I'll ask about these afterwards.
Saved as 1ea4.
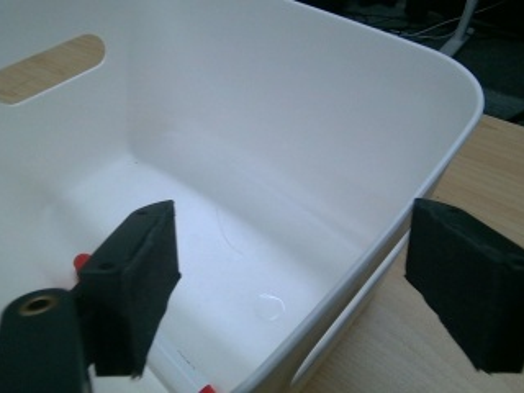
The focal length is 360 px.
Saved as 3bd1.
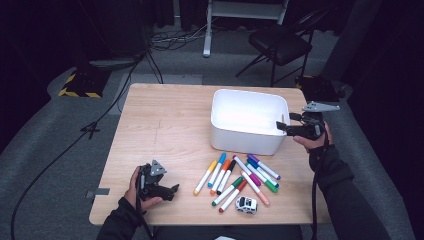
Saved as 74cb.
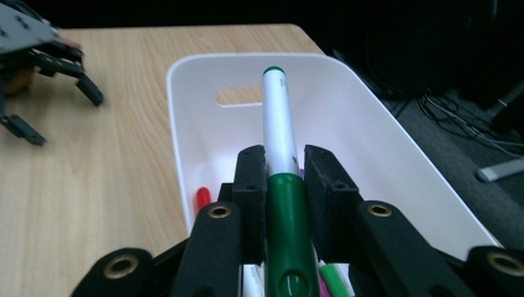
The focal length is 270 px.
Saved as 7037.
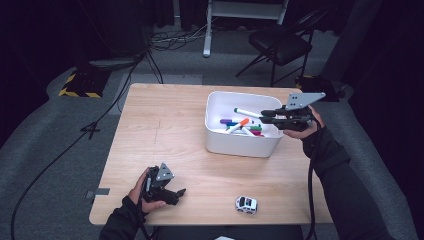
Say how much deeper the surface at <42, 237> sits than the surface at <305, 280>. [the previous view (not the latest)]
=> About 183 millimetres further away.
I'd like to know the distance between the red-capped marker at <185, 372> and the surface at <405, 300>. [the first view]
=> Just about 147 millimetres.
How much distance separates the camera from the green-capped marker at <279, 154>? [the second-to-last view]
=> That's 109 millimetres.
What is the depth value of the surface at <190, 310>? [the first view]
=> Approximately 232 millimetres.
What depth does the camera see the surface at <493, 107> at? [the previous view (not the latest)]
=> 1752 millimetres from the camera.
